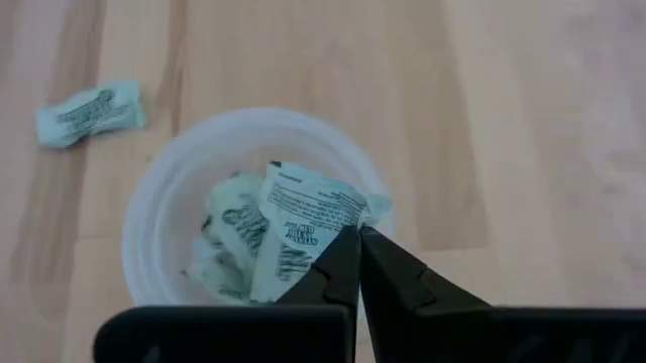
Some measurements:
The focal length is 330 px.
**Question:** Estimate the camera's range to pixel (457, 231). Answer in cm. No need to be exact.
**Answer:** About 21 centimetres

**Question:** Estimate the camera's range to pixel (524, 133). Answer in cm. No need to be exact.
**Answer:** About 23 centimetres

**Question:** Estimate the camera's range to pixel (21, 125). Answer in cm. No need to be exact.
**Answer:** About 19 centimetres

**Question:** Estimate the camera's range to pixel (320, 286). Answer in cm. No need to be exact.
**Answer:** About 7 centimetres

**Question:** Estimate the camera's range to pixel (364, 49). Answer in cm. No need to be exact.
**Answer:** About 23 centimetres

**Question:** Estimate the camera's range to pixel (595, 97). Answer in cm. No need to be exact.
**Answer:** About 25 centimetres

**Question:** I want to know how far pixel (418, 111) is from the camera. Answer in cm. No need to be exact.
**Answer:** About 23 centimetres

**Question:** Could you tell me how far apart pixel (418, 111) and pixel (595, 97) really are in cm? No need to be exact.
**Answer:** About 15 centimetres

